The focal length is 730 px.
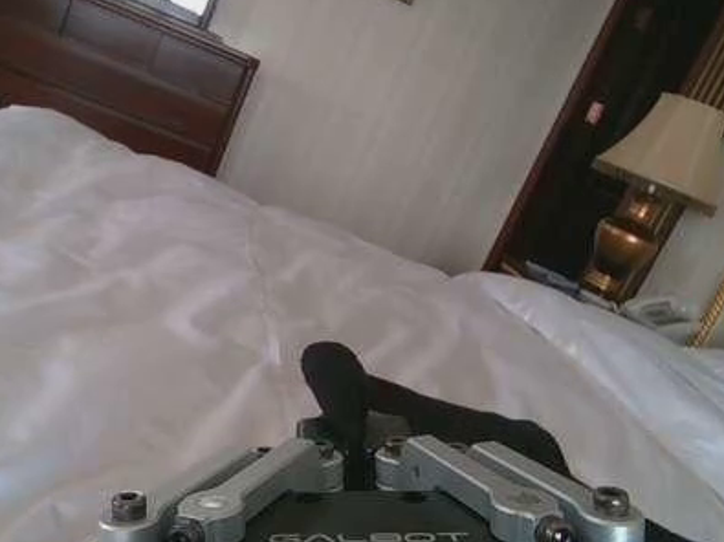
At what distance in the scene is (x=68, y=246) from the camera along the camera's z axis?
2.664ft

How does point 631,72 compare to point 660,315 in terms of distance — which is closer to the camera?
point 660,315

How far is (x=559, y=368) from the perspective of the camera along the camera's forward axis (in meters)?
1.223

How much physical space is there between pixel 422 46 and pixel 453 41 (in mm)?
158

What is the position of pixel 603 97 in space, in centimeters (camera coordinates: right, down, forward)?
(118.3, -85.3, 363.6)

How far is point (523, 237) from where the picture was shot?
3.817 m

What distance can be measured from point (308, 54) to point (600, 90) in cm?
144.3

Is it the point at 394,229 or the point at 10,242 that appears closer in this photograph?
the point at 10,242

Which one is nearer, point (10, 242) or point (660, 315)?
point (10, 242)

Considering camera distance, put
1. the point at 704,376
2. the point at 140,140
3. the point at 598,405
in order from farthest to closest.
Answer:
the point at 140,140 → the point at 704,376 → the point at 598,405

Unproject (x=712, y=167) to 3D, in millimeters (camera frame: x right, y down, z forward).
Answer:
(1150, -343, 2464)

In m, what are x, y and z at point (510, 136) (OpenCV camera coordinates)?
(0.756, -0.693, 3.771)

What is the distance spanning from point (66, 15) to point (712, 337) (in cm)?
257.5

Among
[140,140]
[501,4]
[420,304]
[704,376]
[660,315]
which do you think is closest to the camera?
[420,304]

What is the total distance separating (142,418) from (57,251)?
32.1cm

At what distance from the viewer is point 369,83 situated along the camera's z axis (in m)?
3.512

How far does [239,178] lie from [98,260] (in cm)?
275.8

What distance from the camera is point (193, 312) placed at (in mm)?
777

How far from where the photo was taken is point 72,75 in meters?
2.743

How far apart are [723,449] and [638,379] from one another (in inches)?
8.20

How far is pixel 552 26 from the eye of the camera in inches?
143.12

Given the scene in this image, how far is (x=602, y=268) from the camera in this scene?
2651 mm

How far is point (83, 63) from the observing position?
8.994 feet
